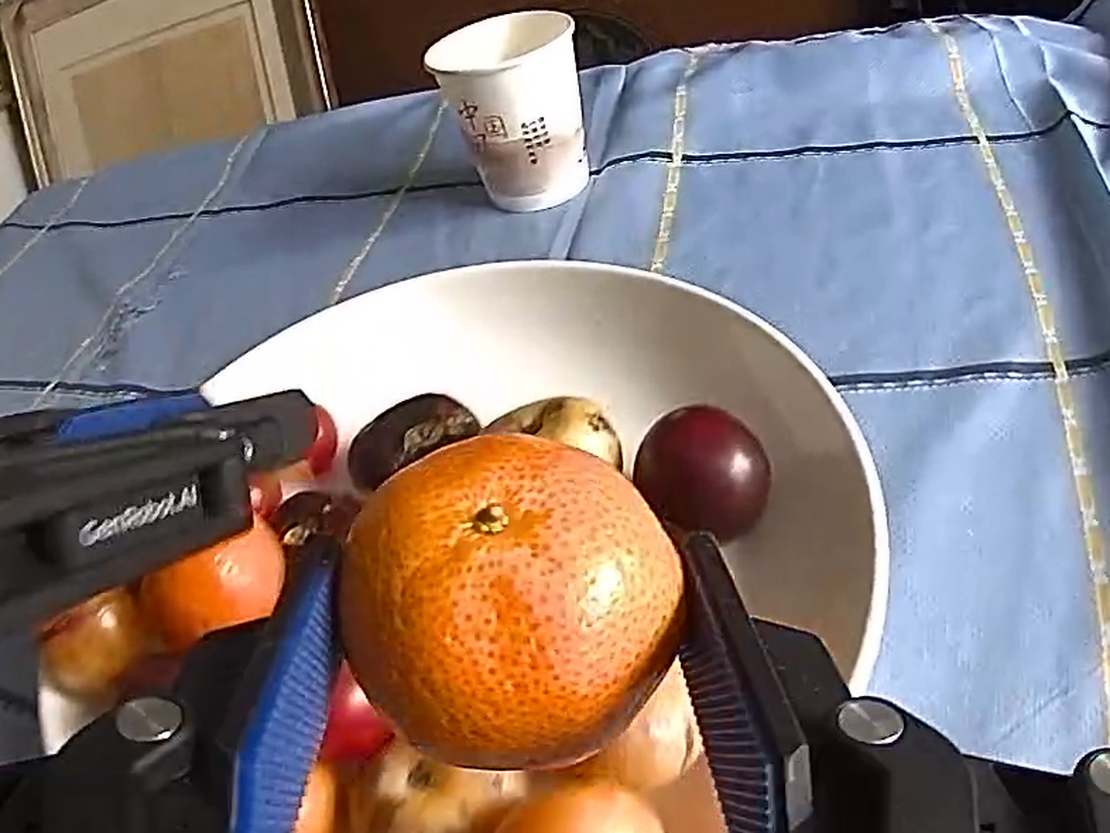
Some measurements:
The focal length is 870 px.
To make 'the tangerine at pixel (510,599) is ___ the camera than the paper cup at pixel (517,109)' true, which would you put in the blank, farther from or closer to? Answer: closer to
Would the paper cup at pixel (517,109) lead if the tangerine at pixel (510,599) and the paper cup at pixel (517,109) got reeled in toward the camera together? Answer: no
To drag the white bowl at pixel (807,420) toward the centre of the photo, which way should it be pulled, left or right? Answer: left
